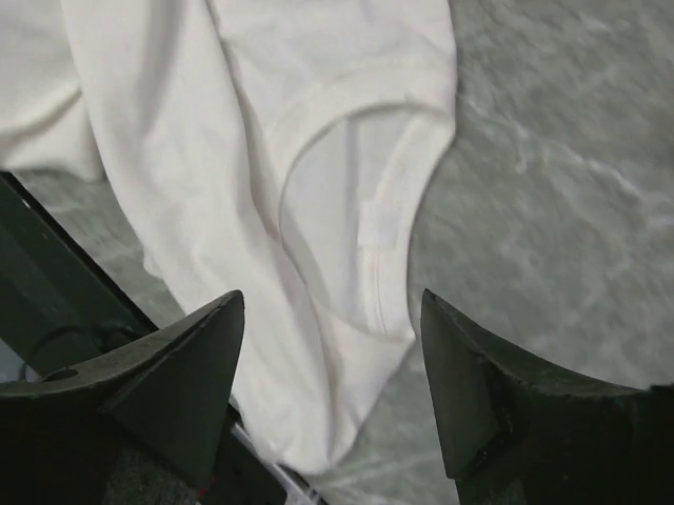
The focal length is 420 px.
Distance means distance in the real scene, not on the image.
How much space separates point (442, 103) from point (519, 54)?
0.165ft

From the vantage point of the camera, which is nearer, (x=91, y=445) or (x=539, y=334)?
(x=91, y=445)

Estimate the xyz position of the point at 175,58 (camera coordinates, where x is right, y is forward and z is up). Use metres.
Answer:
(-0.102, 0.247, 0.116)

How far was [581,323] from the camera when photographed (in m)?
0.27

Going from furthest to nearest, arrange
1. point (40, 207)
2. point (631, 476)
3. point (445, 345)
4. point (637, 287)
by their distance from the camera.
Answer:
point (40, 207), point (637, 287), point (445, 345), point (631, 476)

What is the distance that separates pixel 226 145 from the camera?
253 mm

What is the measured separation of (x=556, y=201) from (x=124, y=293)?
317mm

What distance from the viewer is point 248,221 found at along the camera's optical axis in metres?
0.26

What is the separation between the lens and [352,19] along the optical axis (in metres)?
0.24

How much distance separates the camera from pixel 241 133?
0.26 metres

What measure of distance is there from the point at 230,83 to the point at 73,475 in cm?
24.2

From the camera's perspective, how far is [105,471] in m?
0.07

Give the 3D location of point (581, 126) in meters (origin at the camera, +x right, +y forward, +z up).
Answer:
(0.139, 0.241, 0.073)

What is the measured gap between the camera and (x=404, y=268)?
0.28 m

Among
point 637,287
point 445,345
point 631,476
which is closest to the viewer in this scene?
point 631,476

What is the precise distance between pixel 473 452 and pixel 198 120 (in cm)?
23.8

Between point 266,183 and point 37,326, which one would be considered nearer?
point 266,183

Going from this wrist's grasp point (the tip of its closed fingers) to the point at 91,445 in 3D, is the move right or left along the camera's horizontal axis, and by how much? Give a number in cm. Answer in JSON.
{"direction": "left", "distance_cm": 3.3}

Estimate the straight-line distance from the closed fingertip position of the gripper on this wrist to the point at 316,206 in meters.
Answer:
0.14

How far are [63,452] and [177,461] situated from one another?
0.128 feet

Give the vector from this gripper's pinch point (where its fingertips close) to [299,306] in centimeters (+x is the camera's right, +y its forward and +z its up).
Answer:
(-2.5, 12.4, -1.9)

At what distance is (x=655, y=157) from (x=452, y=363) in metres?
0.22

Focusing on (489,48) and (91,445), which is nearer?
(91,445)

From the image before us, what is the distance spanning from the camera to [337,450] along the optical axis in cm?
30.6

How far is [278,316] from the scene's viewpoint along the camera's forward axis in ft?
0.87

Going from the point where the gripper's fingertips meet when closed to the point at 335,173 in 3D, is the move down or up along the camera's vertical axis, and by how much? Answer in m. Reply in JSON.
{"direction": "up", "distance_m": 0.069}

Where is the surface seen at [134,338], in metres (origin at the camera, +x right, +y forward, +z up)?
(-0.166, 0.324, -0.069)
